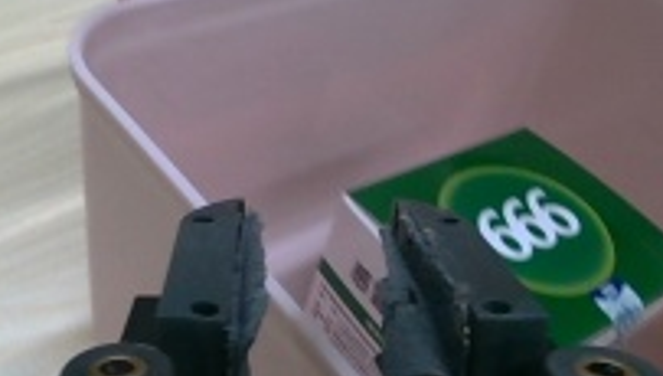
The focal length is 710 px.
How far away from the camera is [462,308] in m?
0.080

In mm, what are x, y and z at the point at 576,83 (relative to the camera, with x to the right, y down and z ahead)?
(100, -42, 306)

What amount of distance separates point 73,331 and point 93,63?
0.387ft

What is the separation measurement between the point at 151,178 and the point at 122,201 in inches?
1.15

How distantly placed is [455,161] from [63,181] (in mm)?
169

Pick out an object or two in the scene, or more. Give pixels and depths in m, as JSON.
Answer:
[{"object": "green packet", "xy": [527, 240], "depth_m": 0.217}]

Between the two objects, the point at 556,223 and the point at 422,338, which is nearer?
the point at 422,338

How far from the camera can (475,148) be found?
0.246 m

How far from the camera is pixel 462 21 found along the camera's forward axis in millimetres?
285

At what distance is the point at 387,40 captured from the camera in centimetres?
26.1

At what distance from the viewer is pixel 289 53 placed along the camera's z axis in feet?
0.755

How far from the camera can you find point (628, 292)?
0.689 ft

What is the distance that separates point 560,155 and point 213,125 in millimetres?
118

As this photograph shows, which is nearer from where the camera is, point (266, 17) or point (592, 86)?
point (266, 17)

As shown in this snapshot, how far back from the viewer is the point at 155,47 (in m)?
0.190

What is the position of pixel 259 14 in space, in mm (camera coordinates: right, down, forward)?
(-22, -51, 212)

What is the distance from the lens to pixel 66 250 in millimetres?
274

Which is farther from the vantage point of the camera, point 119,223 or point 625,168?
point 625,168
